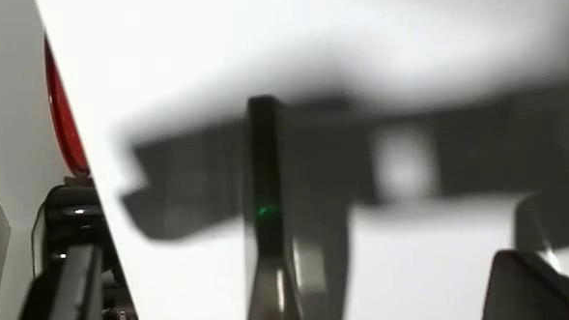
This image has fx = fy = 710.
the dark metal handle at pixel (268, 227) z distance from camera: 0.167 meters
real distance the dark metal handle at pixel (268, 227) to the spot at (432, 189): 0.039 meters
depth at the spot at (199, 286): 0.194 meters
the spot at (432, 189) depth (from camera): 0.173 meters
